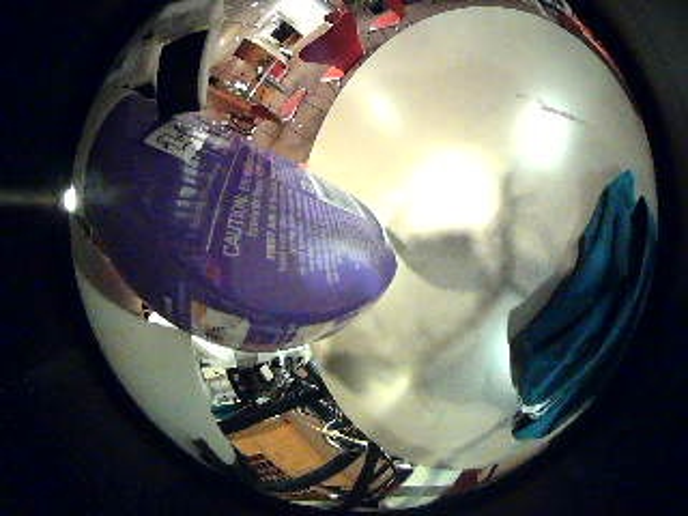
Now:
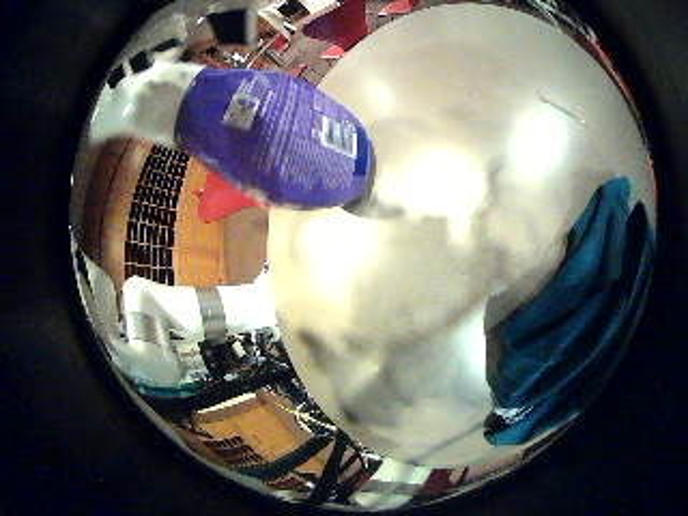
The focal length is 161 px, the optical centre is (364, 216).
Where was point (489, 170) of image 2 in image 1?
[498, 185]
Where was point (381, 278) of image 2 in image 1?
[406, 298]
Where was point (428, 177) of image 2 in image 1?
[442, 198]
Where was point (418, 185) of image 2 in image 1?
[432, 207]
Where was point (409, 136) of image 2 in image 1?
[419, 158]
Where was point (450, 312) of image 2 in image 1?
[473, 325]
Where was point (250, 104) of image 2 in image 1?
moved
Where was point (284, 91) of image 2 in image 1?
moved
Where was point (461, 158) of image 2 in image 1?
[471, 175]
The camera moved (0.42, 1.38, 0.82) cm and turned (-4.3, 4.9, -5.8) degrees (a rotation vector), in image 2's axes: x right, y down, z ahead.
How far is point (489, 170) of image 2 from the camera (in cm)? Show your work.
Match in image 1: (498, 185)
Lens distortion: too large to triangulate
Depth ≈ 10.8 cm
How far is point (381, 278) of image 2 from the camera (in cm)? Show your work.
Match in image 1: (406, 298)
Lens distortion: too large to triangulate
Depth ≈ 13.5 cm
